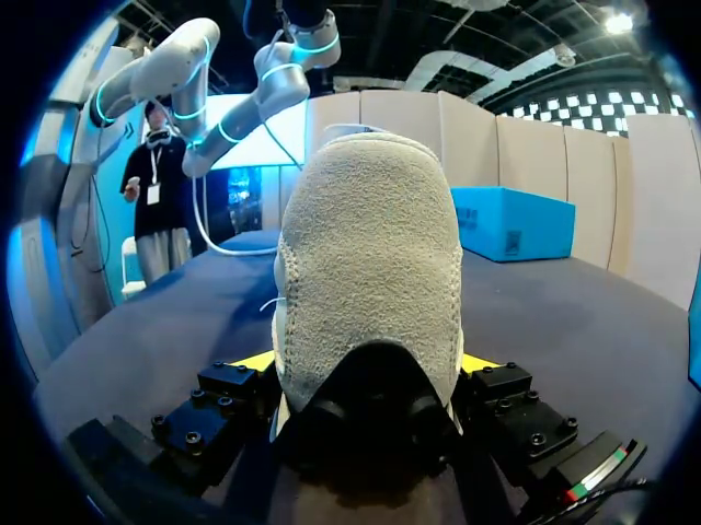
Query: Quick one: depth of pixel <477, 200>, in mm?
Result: 428mm.
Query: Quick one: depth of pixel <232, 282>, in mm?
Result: 295mm.
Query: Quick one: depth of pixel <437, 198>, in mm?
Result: 82mm.
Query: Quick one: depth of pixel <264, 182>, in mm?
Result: 1833mm.
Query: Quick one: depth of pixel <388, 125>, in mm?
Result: 1635mm.
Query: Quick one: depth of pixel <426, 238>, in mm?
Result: 79mm.
